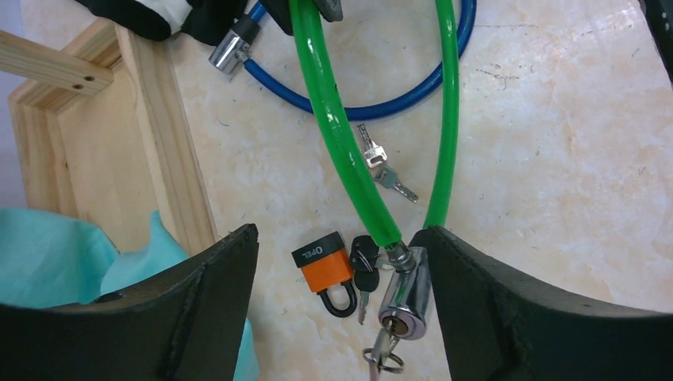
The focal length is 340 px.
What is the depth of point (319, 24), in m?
0.141
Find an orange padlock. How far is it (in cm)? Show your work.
Pixel: (324, 266)
Edge pixels: (310, 289), (351, 268)
Apparent span = √((351 - 310)² + (289 - 268)²) = 46 px
Actual span ≈ 4.2 cm
Depth = focal length × actual span / apparent span = 340 × 4.2 / 46 = 31.0 cm
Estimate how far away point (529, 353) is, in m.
0.066
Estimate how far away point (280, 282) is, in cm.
33.9
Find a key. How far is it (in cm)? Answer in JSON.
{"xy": [382, 353], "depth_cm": 14.5}
